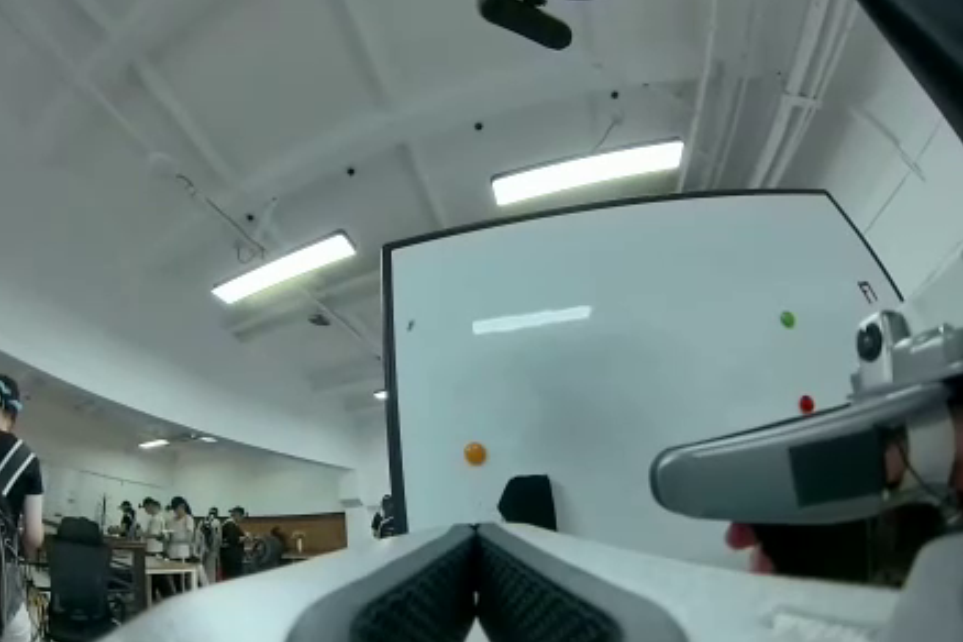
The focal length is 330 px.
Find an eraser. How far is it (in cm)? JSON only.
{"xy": [526, 504], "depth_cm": 39.9}
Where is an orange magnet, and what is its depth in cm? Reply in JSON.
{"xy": [476, 451], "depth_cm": 46.4}
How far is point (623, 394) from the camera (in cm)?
46.7
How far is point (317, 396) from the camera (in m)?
5.19
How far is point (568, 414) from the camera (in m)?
0.47
